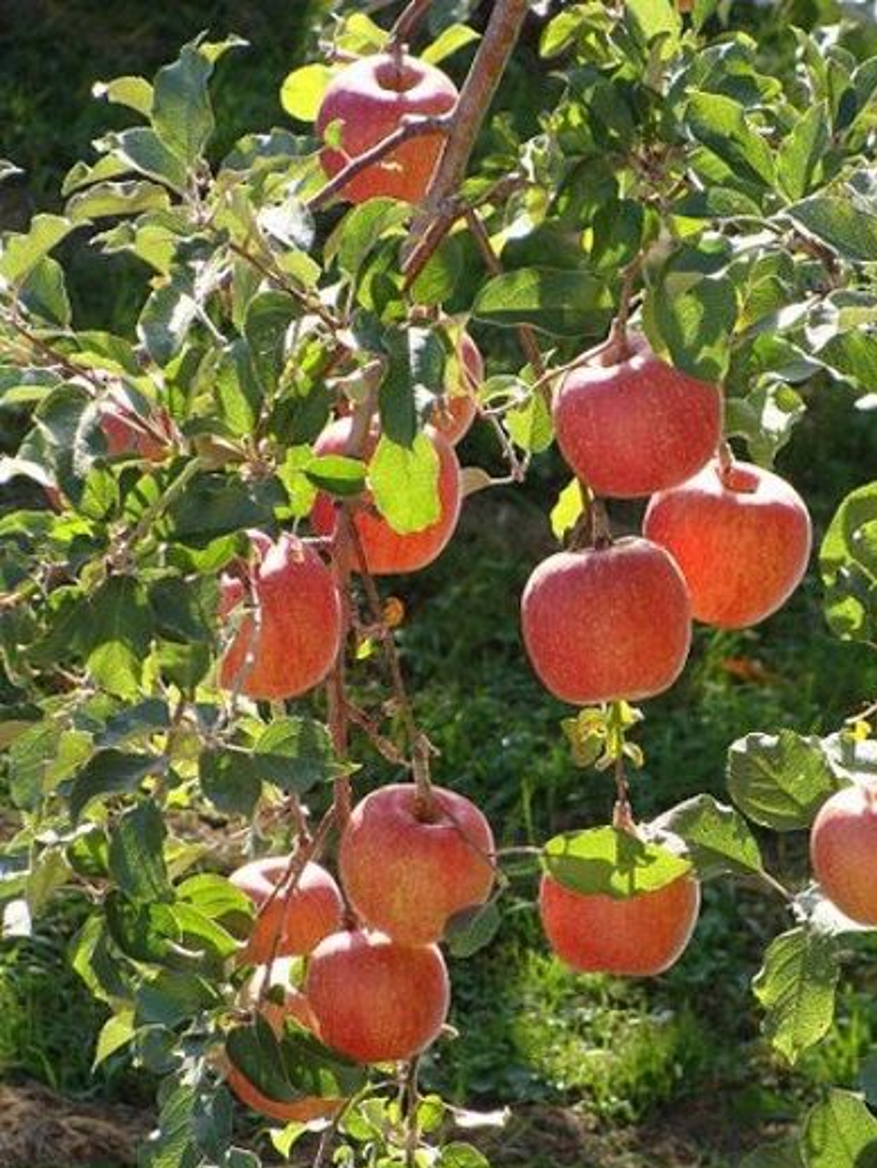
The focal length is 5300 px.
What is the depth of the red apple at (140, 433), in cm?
256.3
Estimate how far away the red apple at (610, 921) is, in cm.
277.9
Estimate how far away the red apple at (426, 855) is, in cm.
265.3
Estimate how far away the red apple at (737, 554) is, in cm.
270.0
